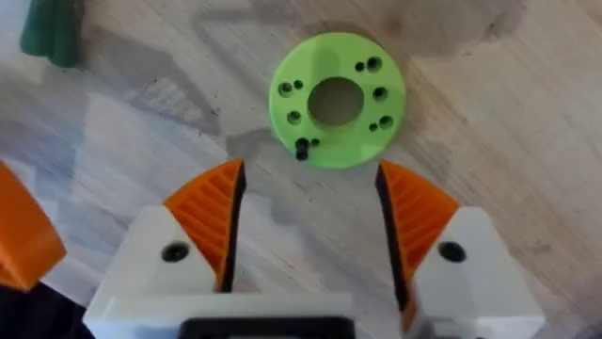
Operator: I'm about to grab the green disc at pixel [343, 56]. How wide is it? I need it in cm.
Robot: 8.8 cm
Operator: distance from camera to the green disc at pixel [343, 56]? I need it in cm.
Robot: 21.1 cm
